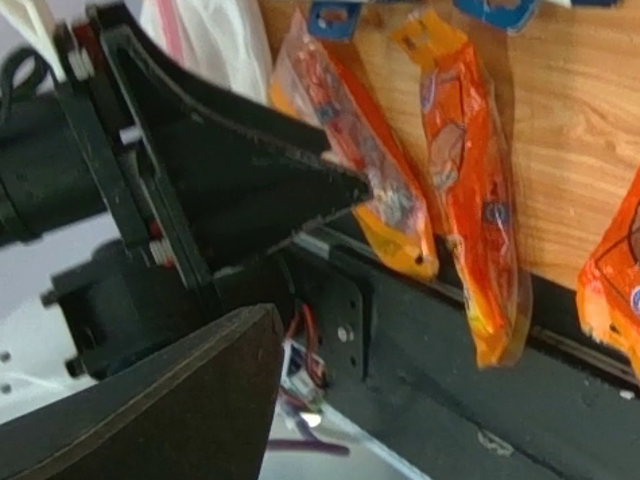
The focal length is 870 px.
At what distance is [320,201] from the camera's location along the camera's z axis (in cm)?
37.9

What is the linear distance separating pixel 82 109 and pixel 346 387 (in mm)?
317

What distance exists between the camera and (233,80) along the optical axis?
1.932 feet

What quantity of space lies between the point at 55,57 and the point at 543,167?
0.21 metres

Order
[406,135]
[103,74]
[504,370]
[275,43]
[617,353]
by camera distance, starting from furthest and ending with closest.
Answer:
[275,43], [406,135], [504,370], [617,353], [103,74]

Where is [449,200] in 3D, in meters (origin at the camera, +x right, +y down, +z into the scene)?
(0.062, -0.019, 0.414)

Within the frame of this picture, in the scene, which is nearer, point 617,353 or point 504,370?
point 617,353

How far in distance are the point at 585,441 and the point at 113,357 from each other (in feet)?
0.91

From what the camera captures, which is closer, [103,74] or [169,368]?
[169,368]

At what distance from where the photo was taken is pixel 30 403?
54.2 cm

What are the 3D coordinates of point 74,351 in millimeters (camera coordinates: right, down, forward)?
(-137, 64, 549)

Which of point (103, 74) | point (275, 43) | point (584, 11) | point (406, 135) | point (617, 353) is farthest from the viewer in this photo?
point (275, 43)

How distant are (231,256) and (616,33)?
18.8 cm

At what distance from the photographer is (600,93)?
0.37 m

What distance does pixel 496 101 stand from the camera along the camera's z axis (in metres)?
0.43

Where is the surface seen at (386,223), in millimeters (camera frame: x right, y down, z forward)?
(40, -10, 509)

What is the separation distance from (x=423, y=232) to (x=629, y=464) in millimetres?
168

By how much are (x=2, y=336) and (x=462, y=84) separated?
0.31 metres

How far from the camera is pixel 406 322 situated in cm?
53.4

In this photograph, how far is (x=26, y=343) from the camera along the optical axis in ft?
1.81

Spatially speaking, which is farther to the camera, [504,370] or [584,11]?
[504,370]

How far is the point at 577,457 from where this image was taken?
0.42 metres

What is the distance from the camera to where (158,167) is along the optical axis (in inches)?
13.48
